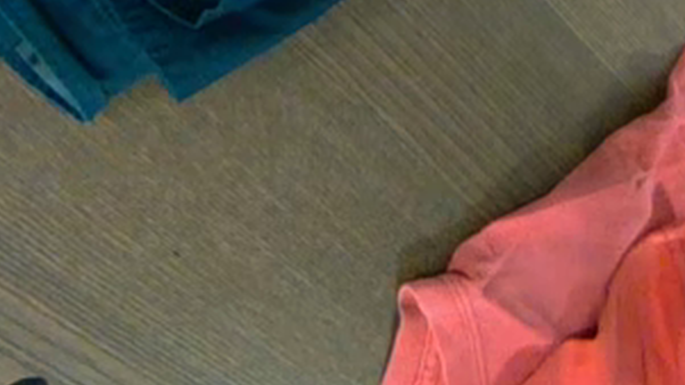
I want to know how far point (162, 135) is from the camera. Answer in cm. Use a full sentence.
From the lens, point (162, 135) is about 30.6 cm away.
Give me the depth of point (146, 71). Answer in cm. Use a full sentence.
Along the camera's viewing axis, point (146, 71) is 27.3 cm out.
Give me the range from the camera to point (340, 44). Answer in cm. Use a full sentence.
From the lens, point (340, 44) is about 32.5 cm away.
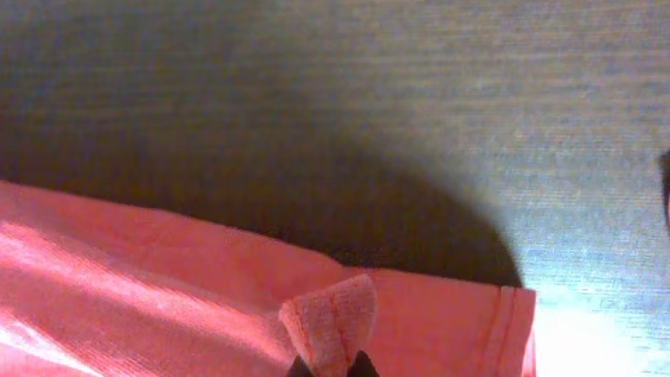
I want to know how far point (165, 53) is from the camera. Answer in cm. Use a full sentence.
From the lens, point (165, 53) is about 22.8 cm away.
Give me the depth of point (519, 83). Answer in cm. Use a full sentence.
Along the camera's viewing axis, point (519, 83) is 19.9 cm out.
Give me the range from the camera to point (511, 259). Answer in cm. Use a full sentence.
From the lens, point (511, 259) is about 21.2 cm away.
